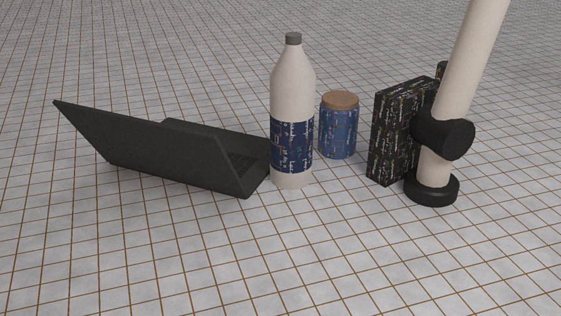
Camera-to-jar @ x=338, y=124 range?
~1065 millimetres

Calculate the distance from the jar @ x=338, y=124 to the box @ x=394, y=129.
~149 millimetres

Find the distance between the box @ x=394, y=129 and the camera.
~951 millimetres

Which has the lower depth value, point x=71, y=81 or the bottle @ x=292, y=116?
the bottle @ x=292, y=116

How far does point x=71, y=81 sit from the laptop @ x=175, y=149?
~784 millimetres

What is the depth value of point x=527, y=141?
~1196 millimetres

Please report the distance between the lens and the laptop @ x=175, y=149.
~892 millimetres

